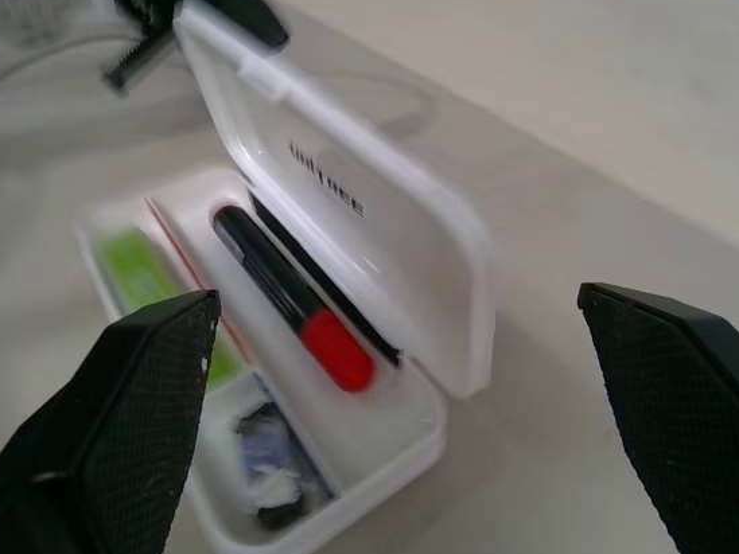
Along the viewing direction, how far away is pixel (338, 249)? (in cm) Around 22.3 centimetres
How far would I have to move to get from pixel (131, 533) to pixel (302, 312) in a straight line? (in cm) Around 13.6 centimetres
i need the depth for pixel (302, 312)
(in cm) Around 19.8 centimetres
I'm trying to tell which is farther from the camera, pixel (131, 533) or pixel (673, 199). Pixel (673, 199)
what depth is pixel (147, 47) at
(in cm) Around 26.3 centimetres
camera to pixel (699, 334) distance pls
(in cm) Around 7.1 centimetres
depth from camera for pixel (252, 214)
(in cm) Around 25.1 centimetres
